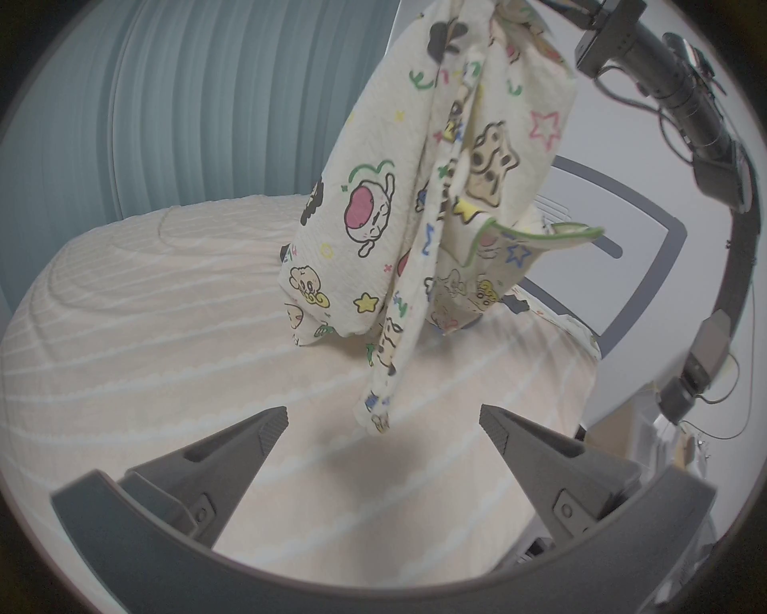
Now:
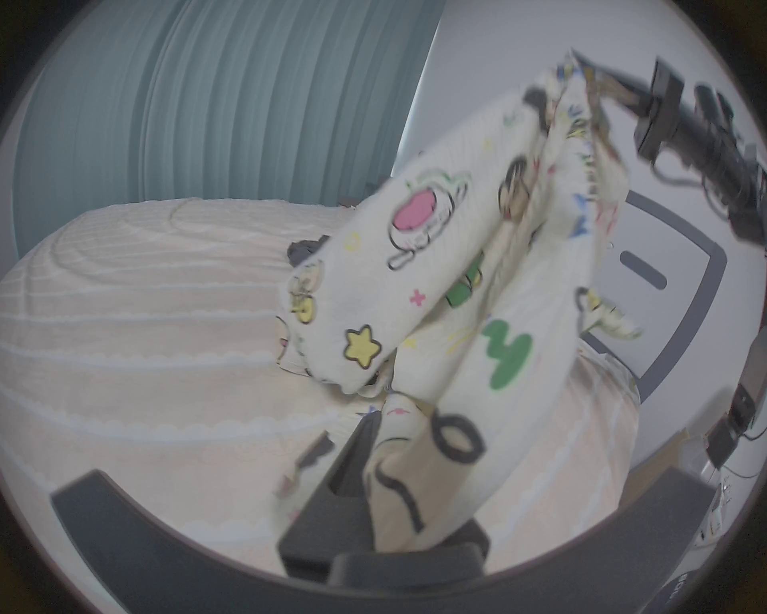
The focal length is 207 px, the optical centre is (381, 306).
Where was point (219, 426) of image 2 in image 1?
[268, 400]
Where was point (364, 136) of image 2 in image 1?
[333, 118]
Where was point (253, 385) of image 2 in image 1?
[283, 369]
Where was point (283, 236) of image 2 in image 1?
[272, 239]
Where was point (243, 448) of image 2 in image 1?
[287, 410]
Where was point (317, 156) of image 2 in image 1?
[287, 144]
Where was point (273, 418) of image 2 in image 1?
[302, 388]
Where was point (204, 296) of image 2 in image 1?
[224, 309]
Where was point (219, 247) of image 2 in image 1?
[219, 260]
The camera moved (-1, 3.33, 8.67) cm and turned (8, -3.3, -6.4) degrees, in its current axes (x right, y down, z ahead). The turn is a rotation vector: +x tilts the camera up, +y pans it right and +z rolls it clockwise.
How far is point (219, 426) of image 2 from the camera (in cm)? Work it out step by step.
Same point in image 1: (268, 400)
Lens distortion: too large to triangulate
Depth by eye ≈ 12.4 cm
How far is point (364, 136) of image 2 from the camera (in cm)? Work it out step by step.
Same point in image 1: (333, 118)
Lens distortion: too large to triangulate
Depth by eye ≈ 121.6 cm
